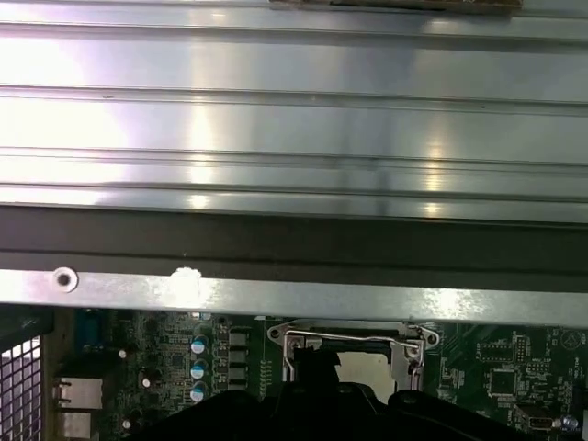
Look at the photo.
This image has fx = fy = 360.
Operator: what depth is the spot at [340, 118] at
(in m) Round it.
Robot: Roughly 0.25 m.
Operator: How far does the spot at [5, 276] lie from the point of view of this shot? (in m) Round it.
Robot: 0.07 m.
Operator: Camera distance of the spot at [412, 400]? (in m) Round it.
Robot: That's 0.11 m.
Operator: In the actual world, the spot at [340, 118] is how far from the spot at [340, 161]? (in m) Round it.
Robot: Straight line: 0.03 m.
